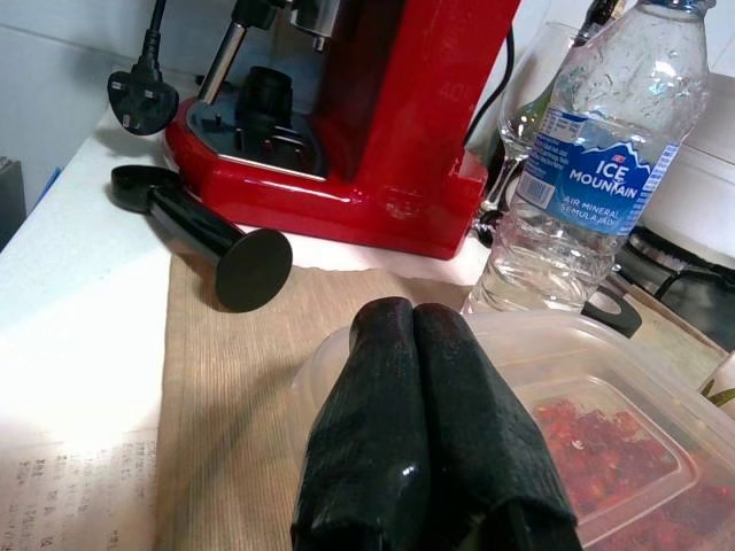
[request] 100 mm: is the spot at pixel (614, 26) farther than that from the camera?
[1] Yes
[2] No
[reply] 1
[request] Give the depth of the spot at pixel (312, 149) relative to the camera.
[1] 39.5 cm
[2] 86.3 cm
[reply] 1
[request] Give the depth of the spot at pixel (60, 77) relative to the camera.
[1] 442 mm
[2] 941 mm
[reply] 1
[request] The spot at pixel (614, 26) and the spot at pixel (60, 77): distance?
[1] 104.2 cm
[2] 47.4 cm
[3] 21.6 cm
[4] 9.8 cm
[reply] 2
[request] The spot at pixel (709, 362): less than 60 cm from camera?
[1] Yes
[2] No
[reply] 1
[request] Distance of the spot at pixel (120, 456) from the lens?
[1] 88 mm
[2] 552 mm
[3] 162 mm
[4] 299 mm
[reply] 3
